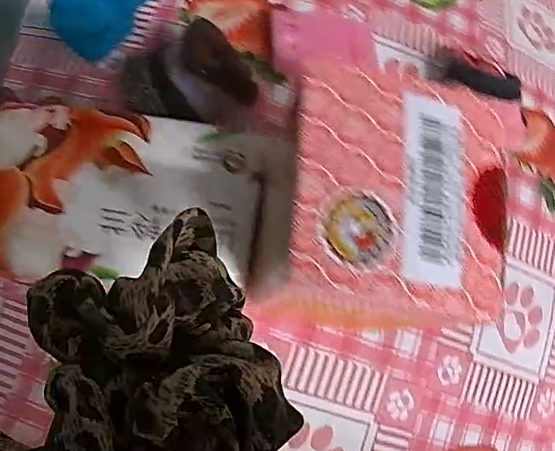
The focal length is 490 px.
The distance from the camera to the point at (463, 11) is 368 millimeters.
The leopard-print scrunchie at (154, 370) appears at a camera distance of 94 millimeters.
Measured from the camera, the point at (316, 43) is 312 millimeters away.
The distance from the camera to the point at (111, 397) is 89 millimeters.
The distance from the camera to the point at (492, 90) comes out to 307 millimeters.
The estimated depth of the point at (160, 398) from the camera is 85 millimeters.
